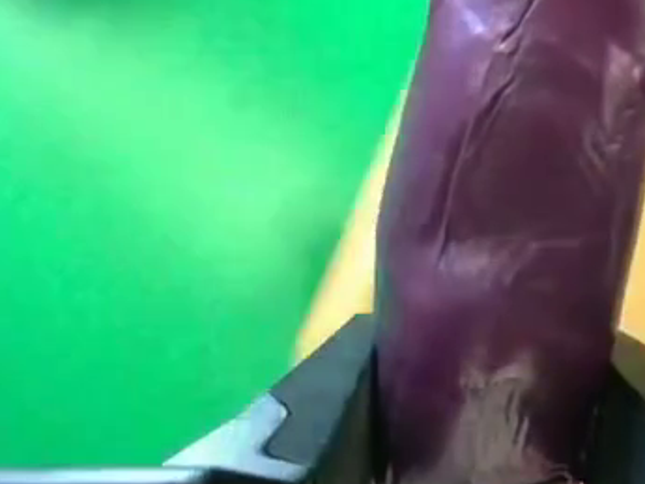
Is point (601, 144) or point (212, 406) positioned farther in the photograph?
point (212, 406)

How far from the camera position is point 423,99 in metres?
0.076

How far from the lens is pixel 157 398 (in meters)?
0.262

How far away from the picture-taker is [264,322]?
0.834ft

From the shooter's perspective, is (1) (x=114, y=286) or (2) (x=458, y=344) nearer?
(2) (x=458, y=344)

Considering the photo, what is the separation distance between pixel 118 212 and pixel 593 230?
0.725ft

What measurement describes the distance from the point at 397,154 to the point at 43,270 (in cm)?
22.3

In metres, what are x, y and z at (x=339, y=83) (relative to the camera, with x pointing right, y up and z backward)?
(0.008, 0.063, -0.245)

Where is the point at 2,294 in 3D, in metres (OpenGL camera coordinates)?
(-0.126, -0.021, -0.270)

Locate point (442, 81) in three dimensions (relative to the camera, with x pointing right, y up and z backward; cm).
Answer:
(1.5, 2.0, -7.3)

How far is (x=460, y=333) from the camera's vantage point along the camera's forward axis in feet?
0.250

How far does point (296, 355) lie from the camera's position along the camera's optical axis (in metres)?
0.253

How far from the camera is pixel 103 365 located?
265 millimetres

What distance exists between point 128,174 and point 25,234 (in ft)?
0.158

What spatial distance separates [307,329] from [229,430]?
7.26 inches

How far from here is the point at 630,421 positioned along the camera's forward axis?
0.231ft

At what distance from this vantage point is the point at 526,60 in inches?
2.67

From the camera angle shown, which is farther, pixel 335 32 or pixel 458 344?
pixel 335 32

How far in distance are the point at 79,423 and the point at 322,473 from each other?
232 millimetres

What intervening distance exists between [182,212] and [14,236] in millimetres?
68

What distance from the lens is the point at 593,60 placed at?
6.7cm
